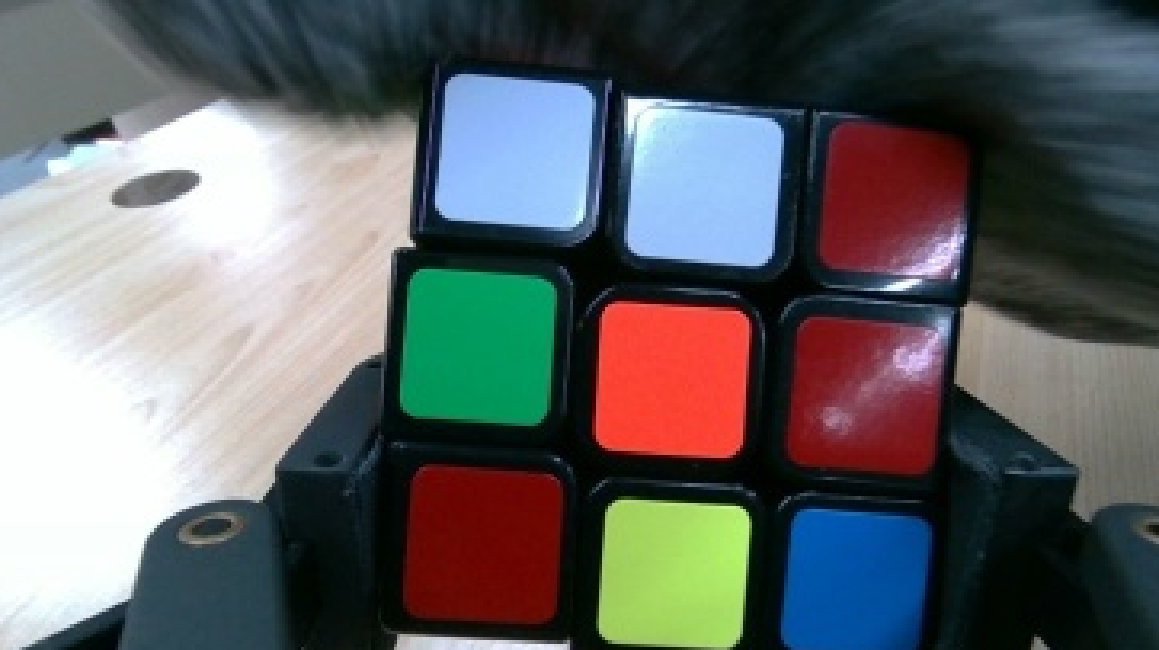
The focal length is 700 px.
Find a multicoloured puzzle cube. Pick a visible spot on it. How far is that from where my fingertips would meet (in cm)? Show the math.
Where the fingertips would meet: at (629, 423), depth ≈ 11.2 cm
Multicoloured puzzle cube: at (683, 273), depth ≈ 7.7 cm
Forward = object depth - fingertip depth = 7.7 - 11.2 = -3.5 cm
Right of the fingertips ≈ 0.3 cm
Down from the fingertips ≈ -1.9 cm
Straight-line distance = sqrt(forward^2 + right^2 + down^2) = sqrt((-3.5)^2 + 0.3^2 + (-1.9)^2) = 4.0 cm
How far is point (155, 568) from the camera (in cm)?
6.4
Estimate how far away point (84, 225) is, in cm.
37.2
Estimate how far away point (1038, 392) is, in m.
0.23
